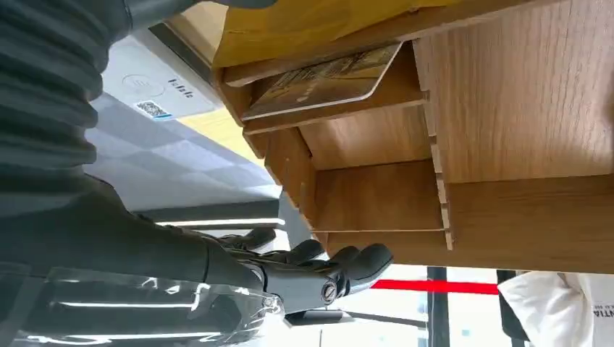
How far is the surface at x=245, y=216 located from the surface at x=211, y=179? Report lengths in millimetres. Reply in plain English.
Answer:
Looks like 834 millimetres.
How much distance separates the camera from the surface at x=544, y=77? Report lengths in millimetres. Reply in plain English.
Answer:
Somewhere near 163 millimetres.
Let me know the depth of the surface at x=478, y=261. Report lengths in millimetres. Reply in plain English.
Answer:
Close to 210 millimetres.
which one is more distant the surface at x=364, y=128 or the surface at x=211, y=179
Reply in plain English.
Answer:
I'd go with the surface at x=211, y=179.
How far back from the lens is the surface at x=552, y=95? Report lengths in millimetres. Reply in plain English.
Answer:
The depth is 168 millimetres.
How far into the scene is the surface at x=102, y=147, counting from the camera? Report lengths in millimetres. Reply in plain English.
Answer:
Somewhere near 2520 millimetres.
